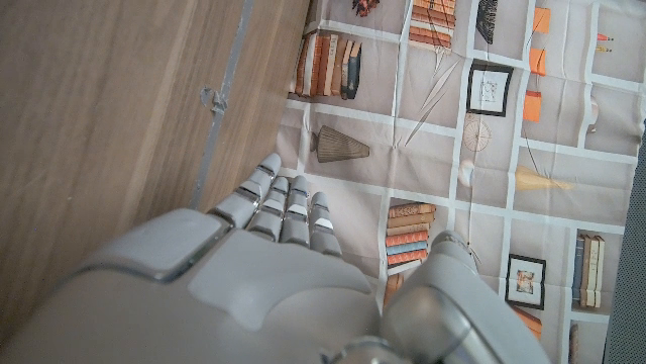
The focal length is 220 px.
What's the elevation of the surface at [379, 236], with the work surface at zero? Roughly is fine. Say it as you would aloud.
Twenty-eight centimetres

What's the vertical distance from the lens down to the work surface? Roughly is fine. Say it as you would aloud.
Thirteen centimetres

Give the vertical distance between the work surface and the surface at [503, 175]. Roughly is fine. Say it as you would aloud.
Fifty-three centimetres

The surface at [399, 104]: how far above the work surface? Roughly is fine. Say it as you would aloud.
Twenty-five centimetres

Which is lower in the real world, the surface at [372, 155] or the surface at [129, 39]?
The surface at [129, 39]

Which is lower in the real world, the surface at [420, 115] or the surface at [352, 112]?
The surface at [352, 112]

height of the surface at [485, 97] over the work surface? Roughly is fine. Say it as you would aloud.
Forty-five centimetres

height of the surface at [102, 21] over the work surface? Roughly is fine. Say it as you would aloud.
Zero centimetres

